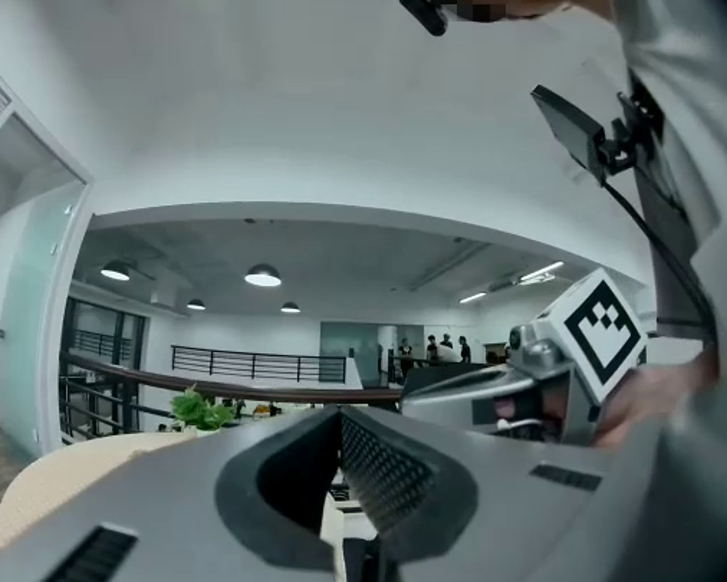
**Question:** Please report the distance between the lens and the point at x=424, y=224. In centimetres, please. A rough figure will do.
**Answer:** 164

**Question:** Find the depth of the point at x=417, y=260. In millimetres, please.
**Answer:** 5649

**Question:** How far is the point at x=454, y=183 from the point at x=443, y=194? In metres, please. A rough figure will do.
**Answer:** 0.21

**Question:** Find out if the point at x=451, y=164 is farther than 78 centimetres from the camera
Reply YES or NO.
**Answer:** YES

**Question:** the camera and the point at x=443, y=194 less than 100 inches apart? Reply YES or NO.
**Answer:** YES

